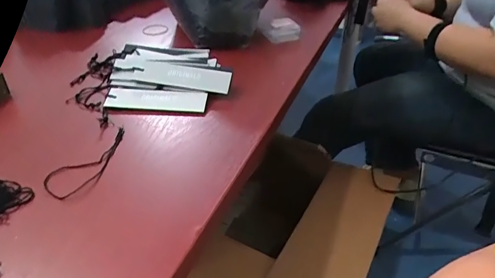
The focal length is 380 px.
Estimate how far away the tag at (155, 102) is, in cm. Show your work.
Edges: (106, 97), (206, 103)
Physical size ≈ 12.8 cm
Size in the image = √((206 - 106)² + (103 - 97)²) = 100 px
Depth = focal length · physical size / size in the image = 380 · 12.8 / 100 = 48.6 cm
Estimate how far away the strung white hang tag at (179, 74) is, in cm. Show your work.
Edges: (114, 67), (230, 82)
Physical size ≈ 15.5 cm
Size in the image = √((230 - 114)² + (82 - 67)²) = 117 px
Depth = focal length · physical size / size in the image = 380 · 15.5 / 117 = 50.3 cm
